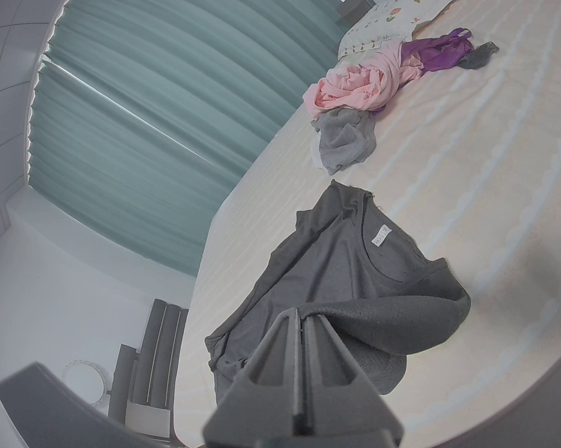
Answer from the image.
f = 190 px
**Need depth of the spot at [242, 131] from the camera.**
Looks like 1432 mm.

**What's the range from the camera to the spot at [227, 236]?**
930 mm, roughly.

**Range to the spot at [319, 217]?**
About 358 mm.

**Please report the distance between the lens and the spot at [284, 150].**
Looks like 854 mm.

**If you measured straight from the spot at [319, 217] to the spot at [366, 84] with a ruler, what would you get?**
About 329 mm, straight-line.

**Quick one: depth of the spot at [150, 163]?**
The camera is 1518 mm from the spot at [150, 163].

